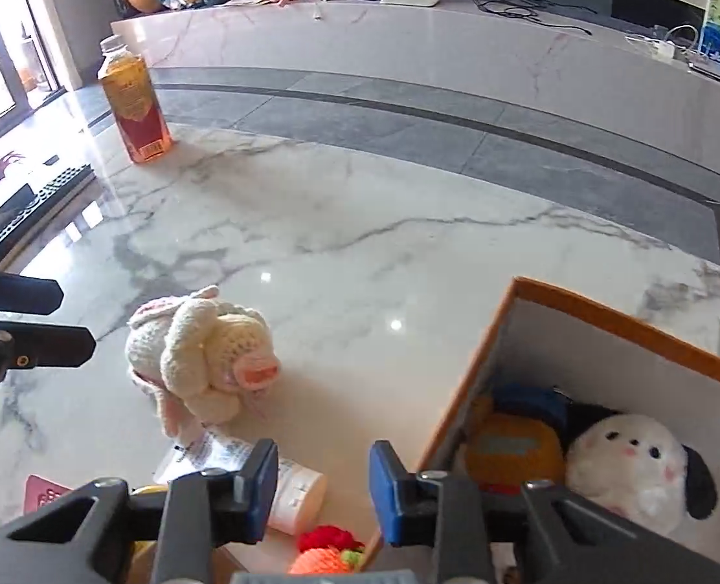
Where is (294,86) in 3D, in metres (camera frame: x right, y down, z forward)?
(-0.240, -0.797, 1.740)

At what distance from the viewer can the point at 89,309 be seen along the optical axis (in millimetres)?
417

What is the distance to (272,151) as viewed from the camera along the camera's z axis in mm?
582

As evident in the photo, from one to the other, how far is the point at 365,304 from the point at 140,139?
1.337 ft

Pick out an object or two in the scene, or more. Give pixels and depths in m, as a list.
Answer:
- orange box (651, 341): 0.221 m
- orange knitted toy (512, 451): 0.240 m
- small white tube (298, 493): 0.258 m
- little knitted carrot (324, 561): 0.223 m
- white puppy toy (638, 470): 0.211 m

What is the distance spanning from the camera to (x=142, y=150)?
59.0cm

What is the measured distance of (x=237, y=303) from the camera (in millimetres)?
406

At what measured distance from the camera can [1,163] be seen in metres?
0.679

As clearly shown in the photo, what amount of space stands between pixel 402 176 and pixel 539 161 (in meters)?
0.920

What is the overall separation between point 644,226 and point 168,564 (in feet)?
4.223

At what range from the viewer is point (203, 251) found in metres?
0.458

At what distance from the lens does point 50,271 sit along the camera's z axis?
463 mm

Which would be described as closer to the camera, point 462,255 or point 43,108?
point 462,255

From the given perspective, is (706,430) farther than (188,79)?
No

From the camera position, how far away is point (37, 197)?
0.532 m

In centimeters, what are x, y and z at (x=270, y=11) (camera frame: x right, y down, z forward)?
(-33.5, -114.0, 170.1)

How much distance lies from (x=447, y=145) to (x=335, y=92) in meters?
0.551

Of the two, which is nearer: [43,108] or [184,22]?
[184,22]
